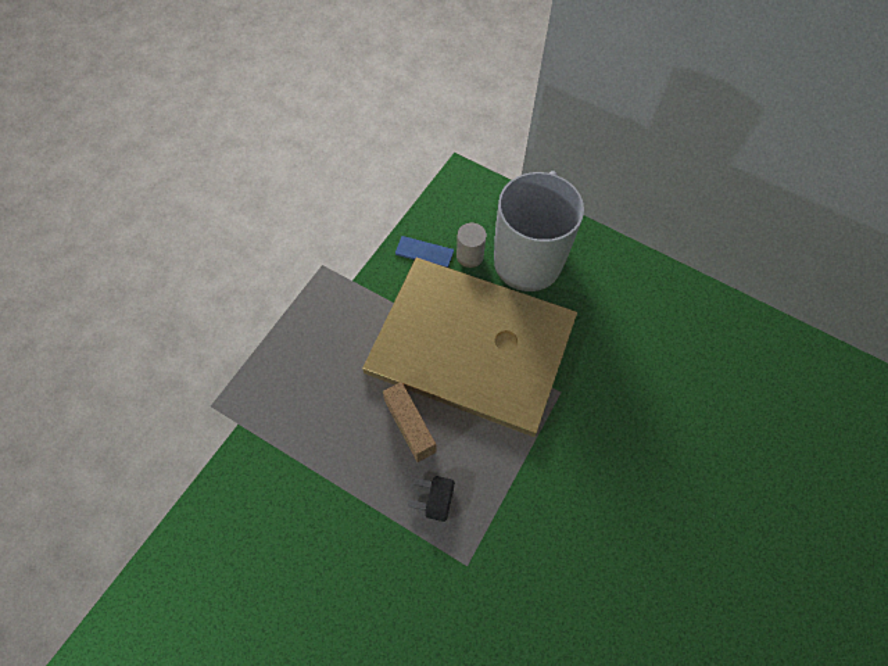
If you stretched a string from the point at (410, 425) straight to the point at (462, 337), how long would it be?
12 centimetres
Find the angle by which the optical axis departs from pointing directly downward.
26 degrees
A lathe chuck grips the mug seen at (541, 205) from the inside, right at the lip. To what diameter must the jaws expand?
8 centimetres
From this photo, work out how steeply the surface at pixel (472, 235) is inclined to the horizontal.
0 degrees
